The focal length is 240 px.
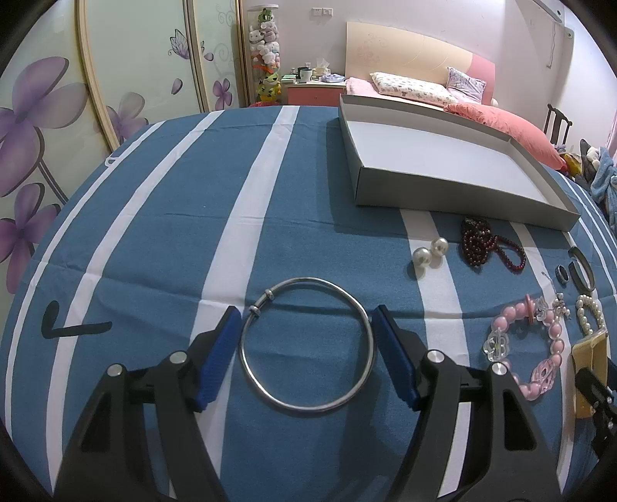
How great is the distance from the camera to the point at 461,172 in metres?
0.218

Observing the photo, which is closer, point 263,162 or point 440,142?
point 263,162

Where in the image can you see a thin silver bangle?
(266, 390)

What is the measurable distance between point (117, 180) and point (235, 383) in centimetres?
28.7

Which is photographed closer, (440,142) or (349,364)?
(349,364)

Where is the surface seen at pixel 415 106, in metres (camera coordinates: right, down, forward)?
(0.157, -0.211, 0.273)

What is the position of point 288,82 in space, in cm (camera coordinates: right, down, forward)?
(-14.8, -127.9, 146.1)

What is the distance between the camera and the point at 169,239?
6.18 inches

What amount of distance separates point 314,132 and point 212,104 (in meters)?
1.390

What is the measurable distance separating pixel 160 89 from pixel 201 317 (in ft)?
3.818

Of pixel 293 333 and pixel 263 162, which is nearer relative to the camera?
pixel 293 333

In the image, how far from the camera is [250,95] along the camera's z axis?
1.743 metres

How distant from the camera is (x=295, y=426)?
88 millimetres

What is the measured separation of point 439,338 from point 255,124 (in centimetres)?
31.4

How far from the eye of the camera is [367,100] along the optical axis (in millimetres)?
276

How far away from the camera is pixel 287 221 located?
0.166 meters

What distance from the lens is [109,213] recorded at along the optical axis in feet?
0.593

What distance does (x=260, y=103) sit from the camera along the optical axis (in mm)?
1608
